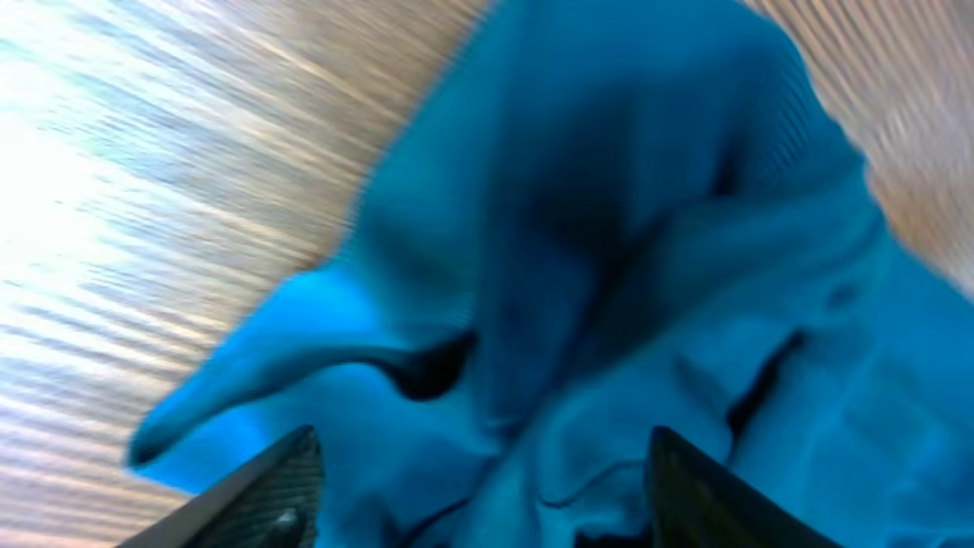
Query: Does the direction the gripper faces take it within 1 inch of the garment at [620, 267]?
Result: Nope.
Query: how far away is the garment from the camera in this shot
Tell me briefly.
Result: I'd estimate 5.5 inches.
